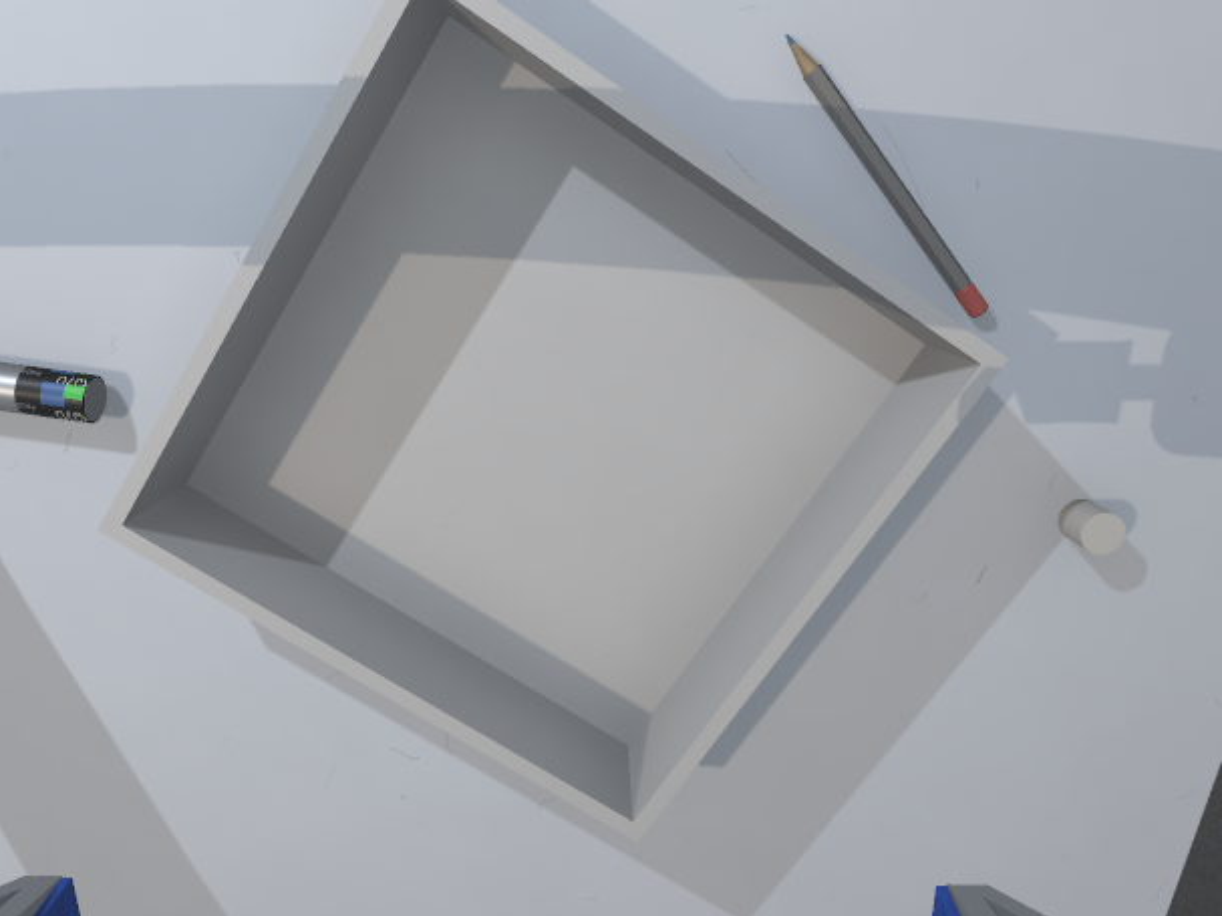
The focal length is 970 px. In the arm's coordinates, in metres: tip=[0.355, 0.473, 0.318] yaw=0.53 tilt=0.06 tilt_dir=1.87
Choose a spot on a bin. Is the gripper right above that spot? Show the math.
Bin: at (540, 411)
Going straight down, the gripper lands at: (568, 393)
Offset right in the image ≈ -0.011 m
Offset up in the image ≈ -0.007 m
Image right, in the arm's axes = (cos(yaw), sin(yaw)) = (cos(0.53), sin(0.53)) = (0.863, 0.506)
Image up, in the arm's axes = (-sin(yaw), cos(yaw)) = (-0.506, 0.863)
Move = offset right × image right + offset up × image up = -0.011 × (0.863, 0.506) + (-0.007) × (-0.506, 0.863) = (-0.006, -0.012) m
Target = tip + move = (0.355, 0.473) + (-0.006, -0.012) = (0.349, 0.461) m
Length of the move = √((-0.006)² + (-0.012)²) = 0.013 m
Lined up (within 0.02 m)? 0.013 < 0.02, so yes
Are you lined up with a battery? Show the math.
Battery: at (19, 389)
Going straight down, the gripper lands at: (568, 393)
Offset right in the image ≈ -0.201 m
Offset up in the image ≈ 0.004 m
Image right, in the arm's axes = (cos(yaw), sin(yaw)) = (cos(0.53), sin(0.53)) = (0.863, 0.506)
Image up, in the arm's axes = (-sin(yaw), cos(yaw)) = (-0.506, 0.863)
Move = offset right × image right + offset up × image up = -0.201 × (0.863, 0.506) + 0.004 × (-0.506, 0.863) = (-0.175, -0.098) m
Target = tip + move = (0.355, 0.473) + (-0.175, -0.098) = (0.180, 0.375) m
Length of the move = √((-0.175)² + (-0.098)²) = 0.201 m
Lined up (within 0.02 m)? 0.201 ≥ 0.02, so no
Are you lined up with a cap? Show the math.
Cap: at (1092, 526)
Going straight down, the gripper lands at: (568, 393)
Offset right in the image ≈ 0.195 m
Offset up in the image ≈ -0.048 m
Image right, in the arm's axes = (cos(yaw), sin(yaw)) = (cos(0.53), sin(0.53)) = (0.863, 0.506)
Image up, in the arm's axes = (-sin(yaw), cos(yaw)) = (-0.506, 0.863)
Move = offset right × image right + offset up × image up = 0.195 × (0.863, 0.506) + (-0.048) × (-0.506, 0.863) = (0.193, 0.057) m
Target = tip + move = (0.355, 0.473) + (0.193, 0.057) = (0.548, 0.530) m
Length of the move = √(0.193² + 0.057²) = 0.201 m
Lined up (within 0.02 m)? 0.201 ≥ 0.02, so no
